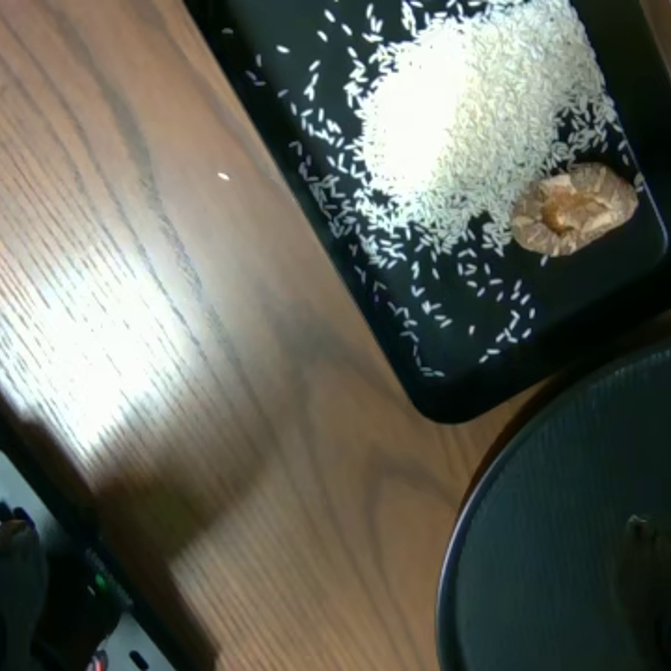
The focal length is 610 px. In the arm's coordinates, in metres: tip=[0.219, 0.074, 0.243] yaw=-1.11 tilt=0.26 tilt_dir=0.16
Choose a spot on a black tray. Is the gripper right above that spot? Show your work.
Black tray: pixel (597, 289)
Where the gripper would land: (293, 303)
Offset right in the image ≈ 0.175 m
Offset up in the image ≈ 0.009 m
Image right, in the arm's axes = (cos(yaw), sin(yaw)) = (cos(-1.11), sin(-1.11)) = (0.445, -0.896)
Image up, in the arm's axes = (-sin(yaw), cos(yaw)) = (0.896, 0.445)
Move = offset right × image right + offset up × image up = 0.175 × (0.445, -0.896) + 0.009 × (0.896, 0.445) = (0.086, -0.153) m
Target = tip + move = (0.219, 0.074) + (0.086, -0.153) = (0.305, -0.079) m
Length of the move = √(0.086² + (-0.153)²) = 0.176 m
Lined up (within 0.02 m)? 0.176 ≥ 0.02, so no
